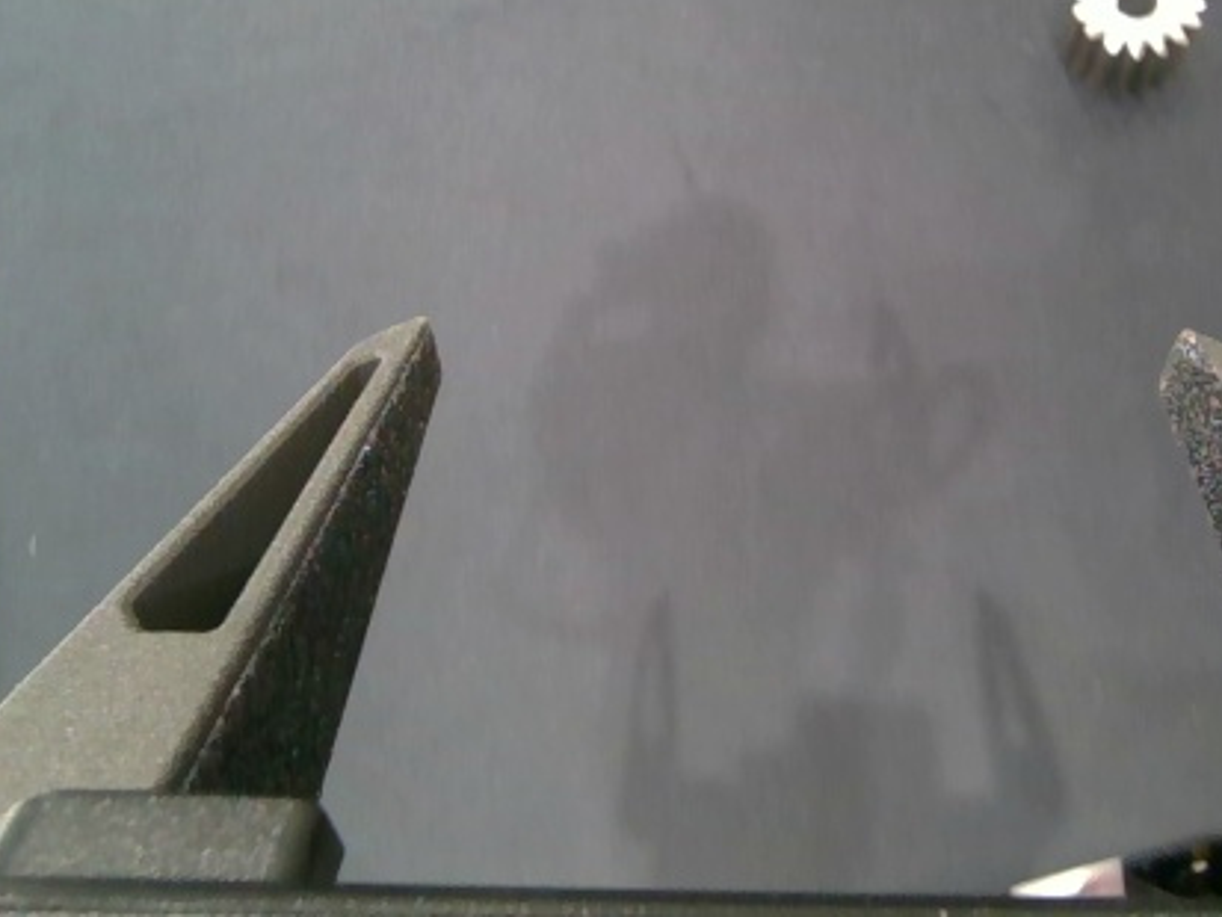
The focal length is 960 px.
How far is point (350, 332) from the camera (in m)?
0.35
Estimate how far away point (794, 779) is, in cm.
29.3
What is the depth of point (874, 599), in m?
0.30
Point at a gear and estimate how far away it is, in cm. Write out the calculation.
Position in the image: (1140, 4)
Edge pixels: (1073, 14), (1199, 25)
Size in pixels = √((1199 - 1073)² + (25 - 14)²) = 126 px
Actual size ≈ 4.1 cm
Depth = focal length · actual size / size in pixels = 960 · 4.1 / 126 = 31.2 cm
